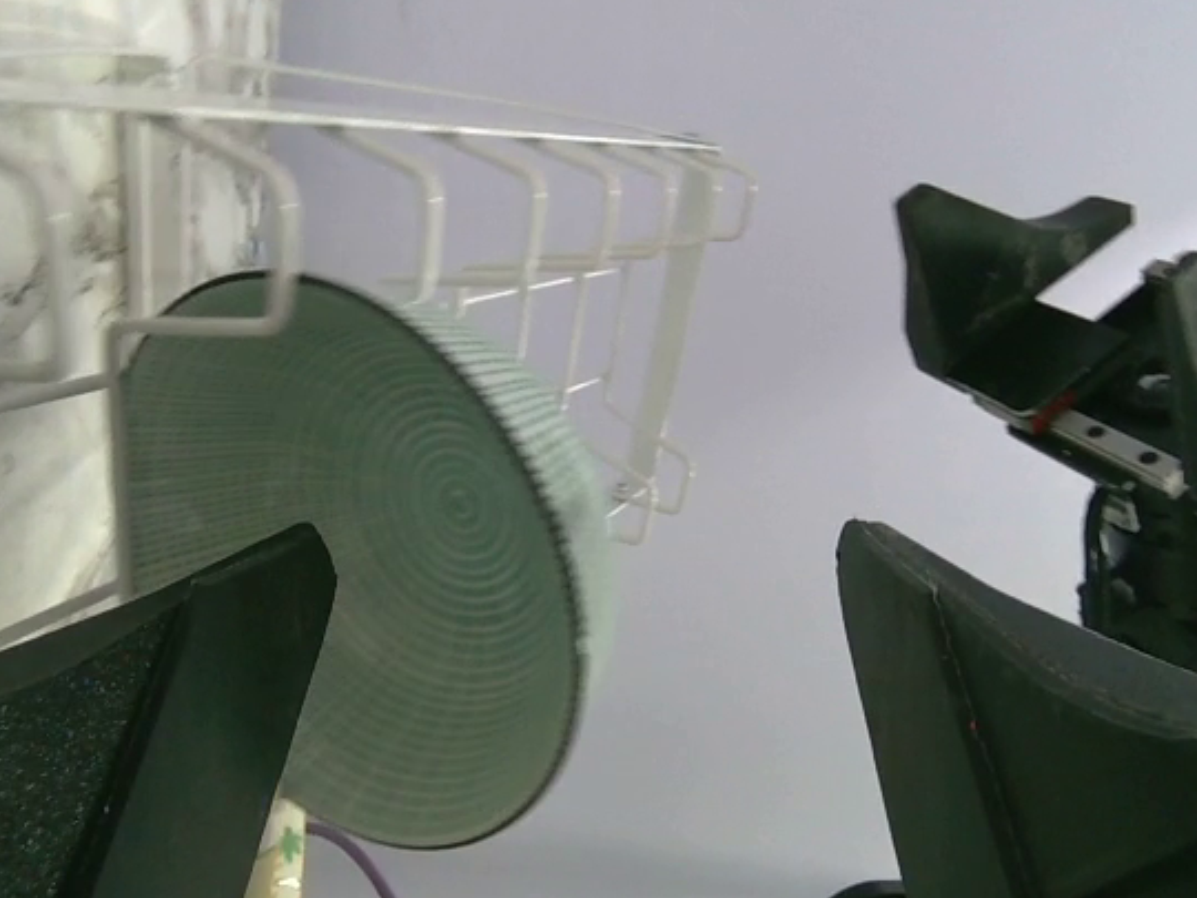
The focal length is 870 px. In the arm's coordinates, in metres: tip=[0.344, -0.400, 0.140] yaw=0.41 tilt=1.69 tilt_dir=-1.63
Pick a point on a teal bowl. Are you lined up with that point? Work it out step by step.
Teal bowl: pixel (351, 595)
Spot straight below the gripper: (520, 537)
Error right in the image: about -0.029 m
Error up in the image: about 0.009 m, ignoring height (the point only appears below the landing spot because of the viewpoint)
Image right, in the arm's axes = (cos(yaw), sin(yaw)) = (cos(0.41), sin(0.41)) = (0.917, 0.399)
Image up, in the arm's axes = (-sin(yaw), cos(yaw)) = (-0.399, 0.917)
Move = error right * image right + error up * image up = -0.029 * (0.917, 0.399) + 0.009 * (-0.399, 0.917) = (-0.030, -0.003) m
Goal = tip + move = (0.344, -0.400) + (-0.030, -0.003) = (0.314, -0.403) m
Length of the move = sqrt((-0.030)^2 + (-0.003)^2) = 0.030 m
Lined up (within 0.02 m)? 0.030 >= 0.02, so no
